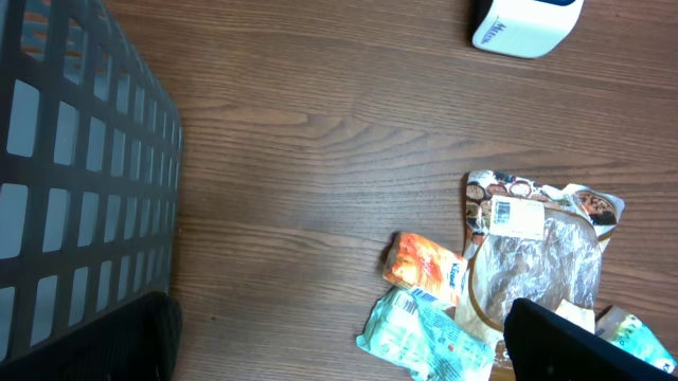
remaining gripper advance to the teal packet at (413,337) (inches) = 7
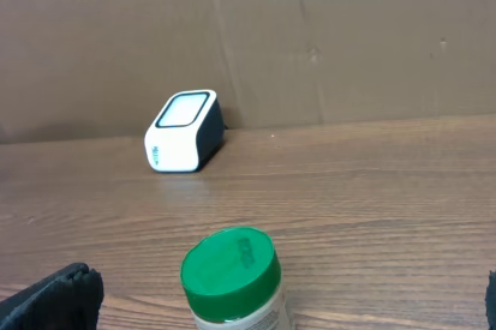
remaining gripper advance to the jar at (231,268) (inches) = 5
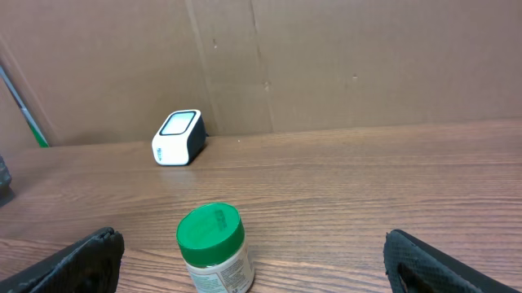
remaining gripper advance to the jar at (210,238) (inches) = 5
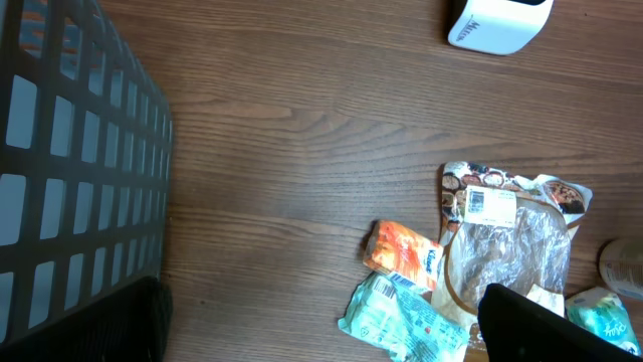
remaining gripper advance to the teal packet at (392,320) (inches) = 7
